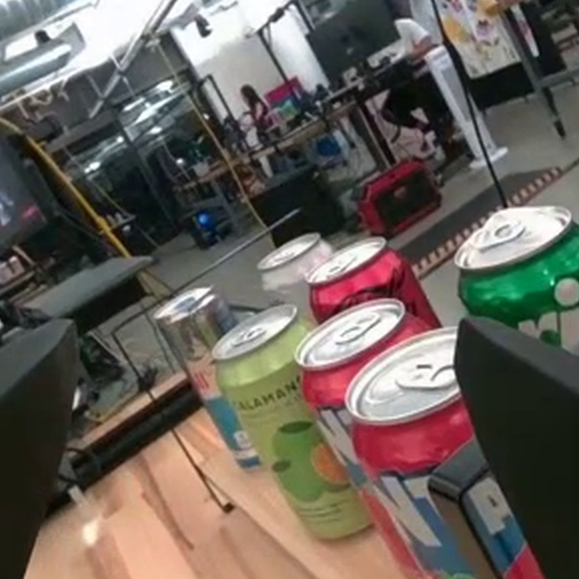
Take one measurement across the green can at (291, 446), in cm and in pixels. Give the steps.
Real size ≈ 12.8 cm
Edge pixels: (251, 316), (319, 536)
Size in pixels = √((319 − 251)² + (536 − 316)²) = 230 px
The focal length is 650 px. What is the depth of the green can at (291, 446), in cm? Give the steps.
Distance from the camera = focal length × real size ÷ size in pixels = 650 × 12.8 ÷ 230 = 36.2 cm
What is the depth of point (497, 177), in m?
3.763
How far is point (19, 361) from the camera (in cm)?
8.7
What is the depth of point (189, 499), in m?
0.594
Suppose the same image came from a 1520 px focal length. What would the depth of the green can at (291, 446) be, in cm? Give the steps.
Distance from the camera = focal length × real size ÷ size in pixels = 1520 × 12.8 ÷ 230 = 84.6 cm
